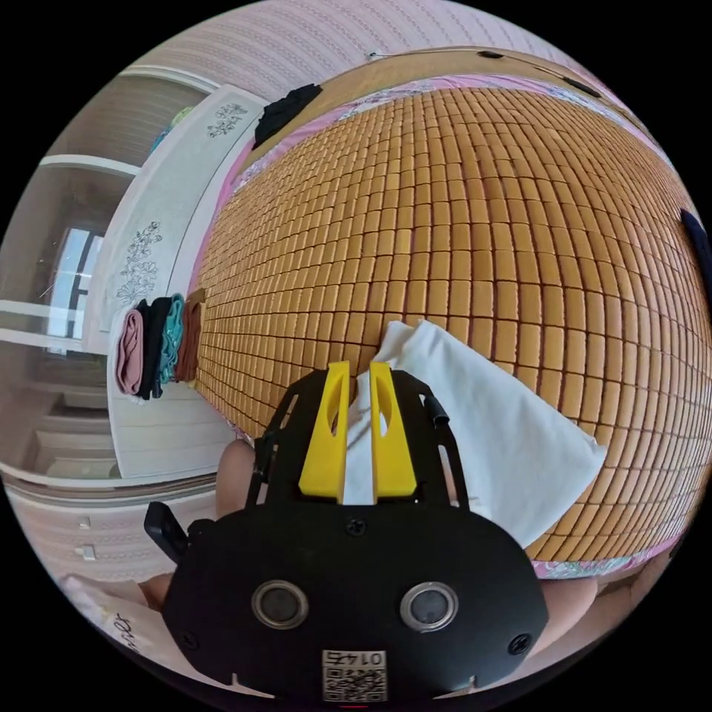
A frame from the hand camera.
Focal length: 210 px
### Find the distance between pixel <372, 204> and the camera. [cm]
Pixel <372, 204> sits about 24.0 centimetres away.

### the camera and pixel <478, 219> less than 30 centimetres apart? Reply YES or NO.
YES

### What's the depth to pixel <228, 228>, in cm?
54.1 centimetres.

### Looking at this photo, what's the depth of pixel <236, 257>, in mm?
That's 446 millimetres.

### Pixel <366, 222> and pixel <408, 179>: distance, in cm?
Straight line: 9.0 centimetres.

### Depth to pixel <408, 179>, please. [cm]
Somewhere near 21.5 centimetres.

